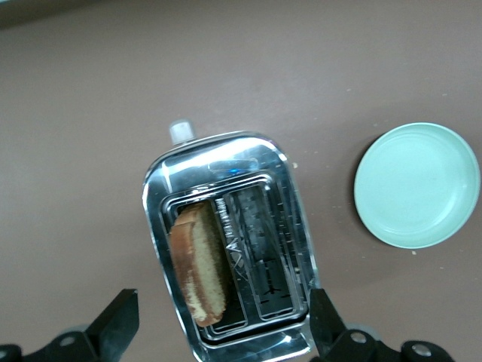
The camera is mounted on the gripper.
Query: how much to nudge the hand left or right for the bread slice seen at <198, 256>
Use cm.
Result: Close to 3.0cm to the left.
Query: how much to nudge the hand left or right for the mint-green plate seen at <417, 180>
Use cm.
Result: Close to 29.3cm to the right.
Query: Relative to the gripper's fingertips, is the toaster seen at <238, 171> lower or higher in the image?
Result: In the image, the toaster seen at <238, 171> appears higher than the gripper's fingertips.
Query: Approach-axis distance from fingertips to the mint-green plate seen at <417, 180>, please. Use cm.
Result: The mint-green plate seen at <417, 180>: 31.2cm.
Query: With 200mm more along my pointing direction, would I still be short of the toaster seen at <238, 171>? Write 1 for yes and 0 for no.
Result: 0
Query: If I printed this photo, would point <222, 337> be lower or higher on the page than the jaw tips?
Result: Point <222, 337> is lower in the photo.
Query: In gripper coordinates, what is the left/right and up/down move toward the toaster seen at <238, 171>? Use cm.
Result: You'd move 0.5cm to the right and 6.4cm up.
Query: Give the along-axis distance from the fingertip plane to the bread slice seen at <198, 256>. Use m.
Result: Around 0.092m to go.
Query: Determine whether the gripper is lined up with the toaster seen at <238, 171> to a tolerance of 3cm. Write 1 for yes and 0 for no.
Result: 0
